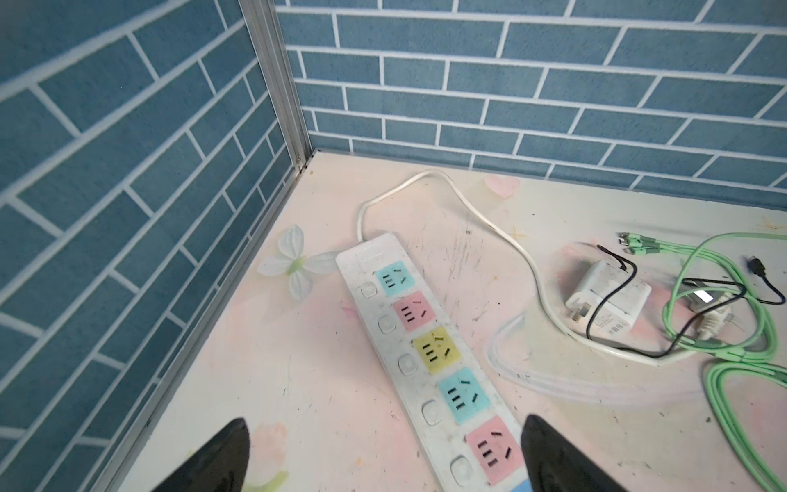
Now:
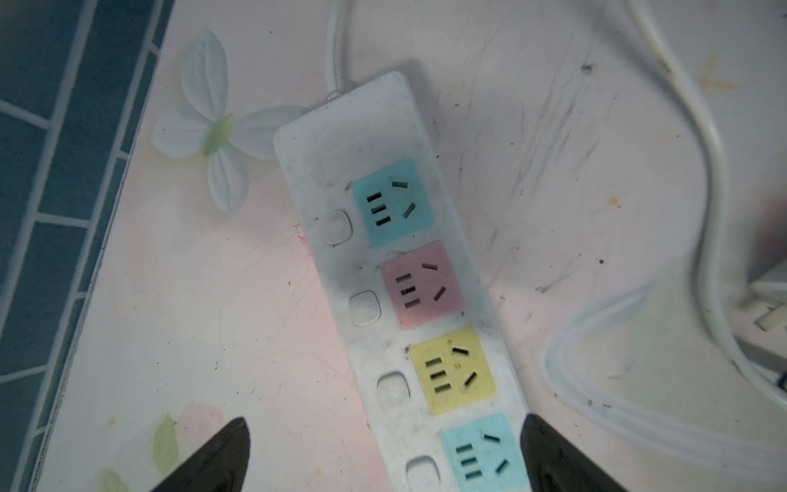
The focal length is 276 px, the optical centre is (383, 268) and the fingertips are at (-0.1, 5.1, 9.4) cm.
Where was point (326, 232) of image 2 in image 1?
[364, 291]
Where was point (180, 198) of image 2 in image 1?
[270, 295]
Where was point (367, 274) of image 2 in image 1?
[386, 308]
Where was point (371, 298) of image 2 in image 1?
[389, 319]
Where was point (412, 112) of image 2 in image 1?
[399, 245]
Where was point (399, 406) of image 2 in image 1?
[412, 371]
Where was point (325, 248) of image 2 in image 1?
[364, 299]
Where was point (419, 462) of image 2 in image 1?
[429, 403]
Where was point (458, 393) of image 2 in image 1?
[442, 360]
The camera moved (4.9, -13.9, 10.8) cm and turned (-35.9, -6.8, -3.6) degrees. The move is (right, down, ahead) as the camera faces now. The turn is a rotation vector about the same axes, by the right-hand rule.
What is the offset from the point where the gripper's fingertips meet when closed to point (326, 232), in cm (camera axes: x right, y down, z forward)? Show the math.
In image 1: (364, 291)
Lens distortion: small
Without the rotation = (364, 291) rotated by (35.9, 6.8, 3.6) degrees = (402, 101)
Disparity in y = 101 - 232 = -131 px
Pixels from centre = 101 - 268 = -167 px
Depth = (focal length × move down - pixels from centre × move ahead) / disparity = (276 × (-13.9) - (-167) × 10.8) / (-131) = (-3836.4 - (-1803.6)) / (-131) = -2032.8 / (-131) = 15.5 cm
Right of the camera = (x - centre x) × depth / focal length = (326 - 383) × 15.5 / 276 = -3.2 cm
Down from the camera = (y - centre y) × depth / focal length = (232 - 268) × 15.5 / 276 = -2.0 cm
From the fingertips = (right, down, depth) - fingertips = (-3.2, -2.0, 15.5) - (-0.1, 5.1, 9.4) = (-3.1, -7.1, 6.1) cm
Between the fingers? no
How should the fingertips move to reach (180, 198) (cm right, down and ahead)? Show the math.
In image 1: (270, 295)
Lens distortion: small
Without the rotation = (270, 295) rotated by (35.9, 6.8, 3.6) degrees = (298, 102)
Disparity in x = 298 - 180 = 118 px
Pixels from centre = 298 - 383 = -85 px
Depth = (focal length × move right - pixels from centre × move ahead) / disparity = (276 × 4.9 - (-85) × 10.8) / 118 = (1352.4 - (-918)) / 118 = 2270.4 / 118 = 19.2 cm
Right of the camera ≈ -14.1 cm
Down from the camera ≈ -4.6 cm
From the fingertips = (right, down, depth) - fingertips = (-14.1, -4.6, 19.2) - (-0.1, 5.1, 9.4) = (-14.0, -9.7, 9.8) cm
Between the fingers? no
